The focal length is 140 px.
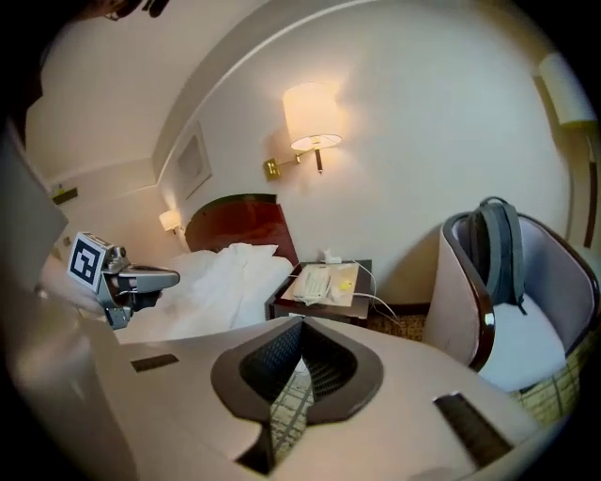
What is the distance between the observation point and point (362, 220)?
767 mm

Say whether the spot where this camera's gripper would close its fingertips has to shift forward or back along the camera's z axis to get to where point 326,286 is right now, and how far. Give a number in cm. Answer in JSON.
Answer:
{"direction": "forward", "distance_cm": 55.2}

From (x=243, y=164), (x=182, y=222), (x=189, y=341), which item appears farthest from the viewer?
(x=182, y=222)

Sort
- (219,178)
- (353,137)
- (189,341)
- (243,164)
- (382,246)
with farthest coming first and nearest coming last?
1. (219,178)
2. (243,164)
3. (382,246)
4. (353,137)
5. (189,341)

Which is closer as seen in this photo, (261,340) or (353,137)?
(261,340)

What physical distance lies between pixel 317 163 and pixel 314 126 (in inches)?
7.09

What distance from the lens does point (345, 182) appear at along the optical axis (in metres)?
0.726

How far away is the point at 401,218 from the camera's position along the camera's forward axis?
0.666 metres

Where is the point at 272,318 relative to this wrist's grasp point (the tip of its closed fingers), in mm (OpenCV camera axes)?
(-144, 353, 594)

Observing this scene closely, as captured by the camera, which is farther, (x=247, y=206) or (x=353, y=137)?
(x=247, y=206)

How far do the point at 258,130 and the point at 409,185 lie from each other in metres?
0.983

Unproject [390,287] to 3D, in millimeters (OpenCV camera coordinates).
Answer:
(601, 301, 843)

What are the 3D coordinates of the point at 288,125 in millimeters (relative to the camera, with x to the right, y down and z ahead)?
(-55, -531, 530)

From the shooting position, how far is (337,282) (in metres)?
0.706

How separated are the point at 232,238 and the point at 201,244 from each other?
80.2 cm

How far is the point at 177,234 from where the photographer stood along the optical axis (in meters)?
2.045

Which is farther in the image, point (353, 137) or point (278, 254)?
point (278, 254)

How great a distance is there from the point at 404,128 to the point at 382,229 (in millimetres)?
545

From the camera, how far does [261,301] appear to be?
2.409ft

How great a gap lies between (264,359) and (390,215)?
83.1 cm

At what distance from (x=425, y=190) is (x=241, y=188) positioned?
4.007 feet

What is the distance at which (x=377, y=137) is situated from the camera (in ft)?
1.833

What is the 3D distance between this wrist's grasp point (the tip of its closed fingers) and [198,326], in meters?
0.620

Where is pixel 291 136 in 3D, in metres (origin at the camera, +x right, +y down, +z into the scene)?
(-0.042, -0.475, 0.544)

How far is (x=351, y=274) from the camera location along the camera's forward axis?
2.401 ft

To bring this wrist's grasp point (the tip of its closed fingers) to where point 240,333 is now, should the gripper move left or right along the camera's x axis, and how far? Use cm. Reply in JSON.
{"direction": "left", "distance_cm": 3.0}

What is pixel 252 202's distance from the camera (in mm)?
1034
